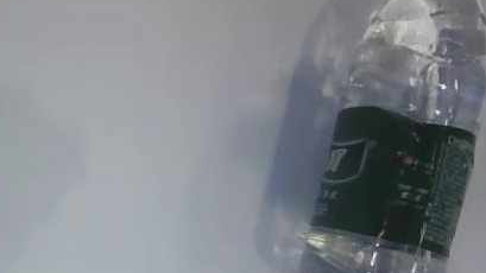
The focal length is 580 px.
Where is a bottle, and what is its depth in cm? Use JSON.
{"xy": [402, 153], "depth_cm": 23.7}
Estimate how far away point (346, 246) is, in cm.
24.2
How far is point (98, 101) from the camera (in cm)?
29.1
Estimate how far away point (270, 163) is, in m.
0.292
